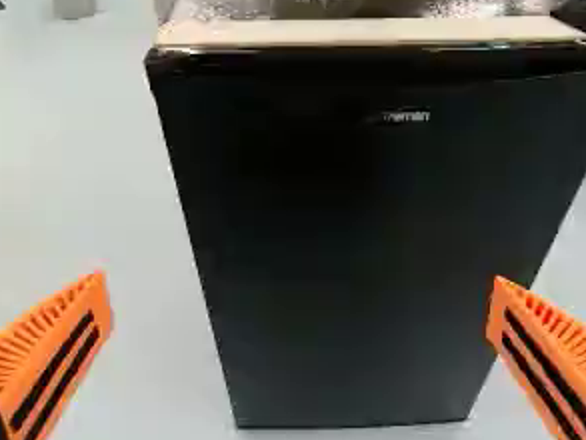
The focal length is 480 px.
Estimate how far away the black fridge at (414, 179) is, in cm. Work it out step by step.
True span: about 45.8 cm
Edge pixels: (177, 186), (585, 175)
Span in pixels = sqrt((585 - 177)^2 + (186 - 175)^2) = 408 px
Depth = focal length * true span / span in pixels = 480 * 45.8 / 408 = 53.9 cm
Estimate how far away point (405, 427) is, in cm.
95.9
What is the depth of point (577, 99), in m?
0.471
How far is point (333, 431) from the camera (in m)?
0.952
